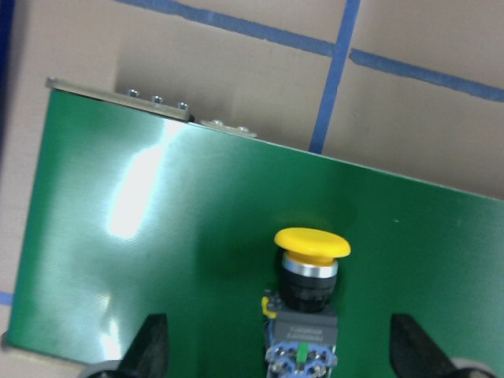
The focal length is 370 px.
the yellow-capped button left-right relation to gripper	right
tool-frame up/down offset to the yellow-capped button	up 1 inch
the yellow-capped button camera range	8 inches
